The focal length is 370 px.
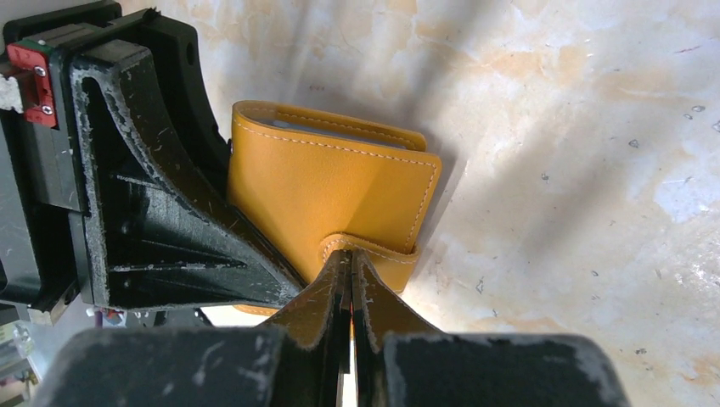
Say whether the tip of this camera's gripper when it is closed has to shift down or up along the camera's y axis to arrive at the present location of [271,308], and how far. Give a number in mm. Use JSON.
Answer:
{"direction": "down", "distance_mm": 25}

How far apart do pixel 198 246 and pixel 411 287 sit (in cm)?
9.2

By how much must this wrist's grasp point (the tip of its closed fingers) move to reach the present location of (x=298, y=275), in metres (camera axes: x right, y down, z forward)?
(-0.022, 0.009, 0.007)

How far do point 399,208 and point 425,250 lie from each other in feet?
0.10

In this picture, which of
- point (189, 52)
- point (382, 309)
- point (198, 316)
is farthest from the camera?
point (198, 316)

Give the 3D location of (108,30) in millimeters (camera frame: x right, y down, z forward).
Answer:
(-72, -50, 104)

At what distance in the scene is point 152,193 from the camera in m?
0.13

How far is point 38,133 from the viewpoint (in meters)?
0.10

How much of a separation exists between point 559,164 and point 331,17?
111 millimetres

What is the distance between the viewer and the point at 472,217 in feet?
0.47

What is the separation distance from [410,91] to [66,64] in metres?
0.11

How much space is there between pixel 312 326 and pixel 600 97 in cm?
10.7

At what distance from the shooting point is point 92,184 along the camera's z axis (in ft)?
0.35

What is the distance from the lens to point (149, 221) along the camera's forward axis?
0.441 ft

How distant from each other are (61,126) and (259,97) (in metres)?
0.11

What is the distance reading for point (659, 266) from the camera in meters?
0.11

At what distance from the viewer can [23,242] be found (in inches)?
4.35

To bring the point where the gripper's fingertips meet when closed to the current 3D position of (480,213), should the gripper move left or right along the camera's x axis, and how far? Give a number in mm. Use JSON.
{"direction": "right", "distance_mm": 50}

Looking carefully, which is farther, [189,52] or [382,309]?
[189,52]

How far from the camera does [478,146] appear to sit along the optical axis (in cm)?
13.5

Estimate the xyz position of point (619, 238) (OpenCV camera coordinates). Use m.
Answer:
(0.083, 0.010, 0.116)

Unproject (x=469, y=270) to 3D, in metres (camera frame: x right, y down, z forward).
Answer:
(0.044, 0.026, 0.148)

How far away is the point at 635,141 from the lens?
108 mm

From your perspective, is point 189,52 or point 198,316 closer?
point 189,52

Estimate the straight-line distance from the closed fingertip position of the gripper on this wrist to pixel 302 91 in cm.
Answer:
8.5

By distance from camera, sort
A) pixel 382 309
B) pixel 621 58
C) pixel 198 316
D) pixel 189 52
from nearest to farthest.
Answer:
1. pixel 382 309
2. pixel 621 58
3. pixel 189 52
4. pixel 198 316

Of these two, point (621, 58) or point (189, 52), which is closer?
point (621, 58)
